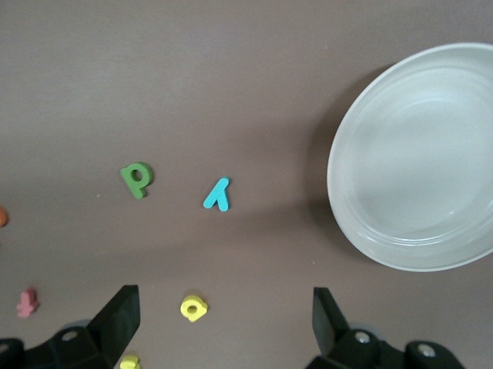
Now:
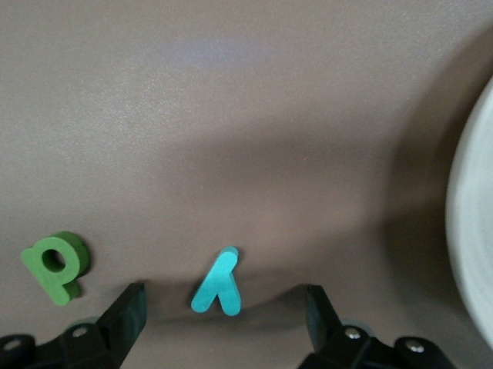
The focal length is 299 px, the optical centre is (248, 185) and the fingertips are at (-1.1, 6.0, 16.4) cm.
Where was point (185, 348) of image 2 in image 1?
[198, 226]
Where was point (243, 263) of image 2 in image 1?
[231, 185]
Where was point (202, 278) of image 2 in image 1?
[209, 190]
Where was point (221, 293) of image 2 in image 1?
[219, 199]
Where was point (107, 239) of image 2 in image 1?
[163, 167]
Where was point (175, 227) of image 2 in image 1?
[198, 163]
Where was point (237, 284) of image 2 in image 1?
[227, 196]
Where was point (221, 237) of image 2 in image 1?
[221, 171]
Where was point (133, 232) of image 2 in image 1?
[176, 164]
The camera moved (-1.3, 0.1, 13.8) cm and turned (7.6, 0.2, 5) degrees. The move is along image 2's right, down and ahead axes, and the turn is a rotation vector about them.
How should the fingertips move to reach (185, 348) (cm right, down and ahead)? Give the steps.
In image 1: (198, 226)
Lens distortion: small
Without the rotation = (198, 226) rotated by (-7.6, -0.2, -5) degrees = (201, 272)
Disparity in y = 272 - 348 = -76 px
Pixels from centre = 272 - 185 = 87 px
Depth = (focal length * move down - pixels from centre * move ahead) / disparity = (299 * 0.1 - 87 * 13.8) / (-76) = (29.9 - 1200.6) / (-76) = -1170.7 / (-76) = 15.4 cm
Right of the camera = (x - centre x) * depth / focal length = (185 - 248) * 15.4 / 299 = -3.2 cm
Down from the camera = (y - centre y) * depth / focal length = (348 - 185) * 15.4 / 299 = 8.4 cm
From the fingertips = (right, down, depth) - fingertips = (-3.2, 8.4, 15.4) - (-1.1, 6.0, 16.4) = (-2.1, 2.4, -1.0) cm
Between the fingers? no
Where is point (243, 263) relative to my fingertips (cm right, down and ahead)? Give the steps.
In image 1: (231, 185)
Lens distortion: small
Without the rotation = (231, 185) rotated by (-7.6, -0.2, -5) degrees = (232, 226)
Disparity in y = 226 - 263 = -37 px
Pixels from centre = 226 - 185 = 41 px
Depth = (focal length * move down - pixels from centre * move ahead) / disparity = (299 * 0.1 - 41 * 13.8) / (-37) = (29.9 - 565.8) / (-37) = -535.9 / (-37) = 14.5 cm
Right of the camera = (x - centre x) * depth / focal length = (243 - 248) * 14.5 / 299 = -0.2 cm
Down from the camera = (y - centre y) * depth / focal length = (263 - 185) * 14.5 / 299 = 3.8 cm
From the fingertips = (right, down, depth) - fingertips = (-0.2, 3.8, 14.5) - (-1.1, 6.0, 16.4) = (0.9, -2.2, -1.9) cm
Between the fingers? no
